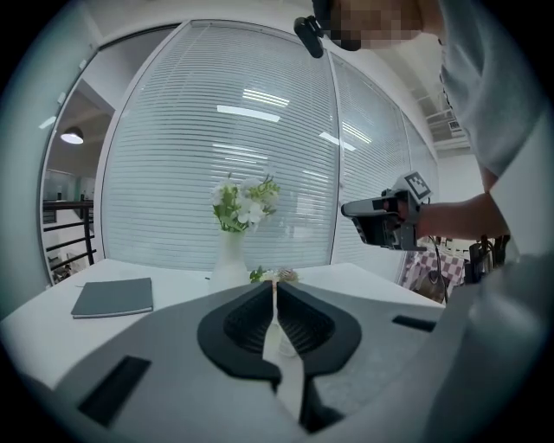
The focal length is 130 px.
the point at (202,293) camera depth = 32.3 cm
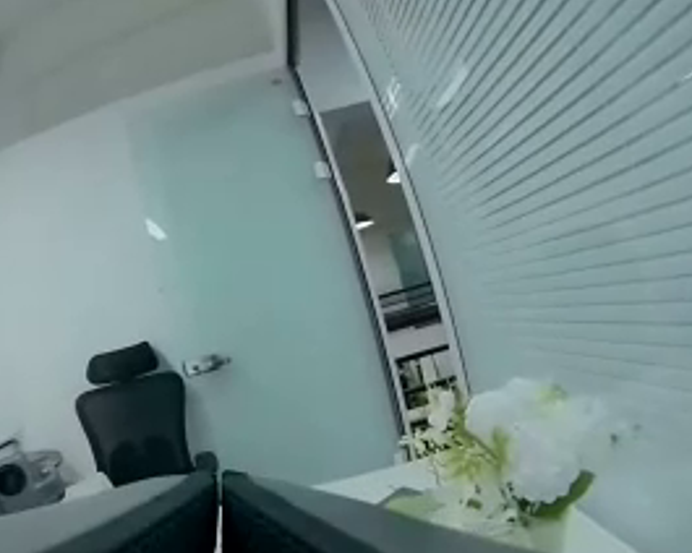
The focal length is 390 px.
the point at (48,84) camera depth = 178.5 cm
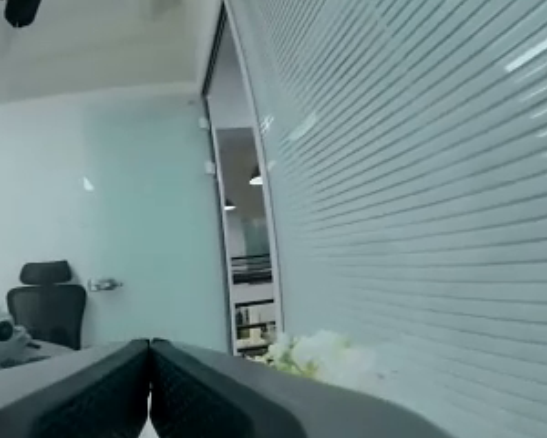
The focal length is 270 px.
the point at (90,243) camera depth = 150.5 cm
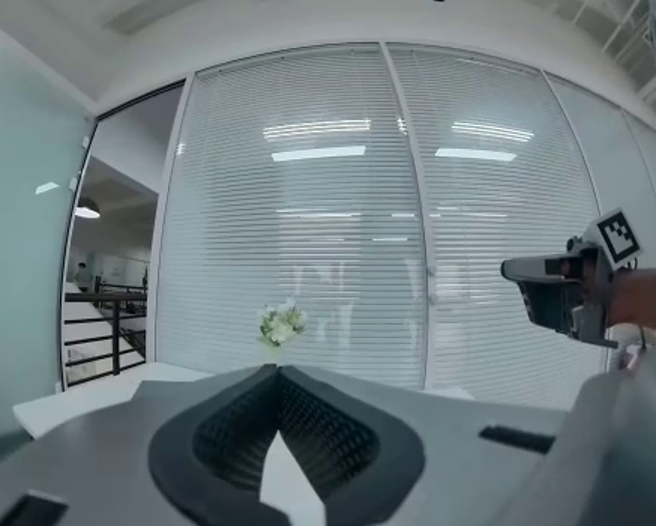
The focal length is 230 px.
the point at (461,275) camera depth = 84.2 cm
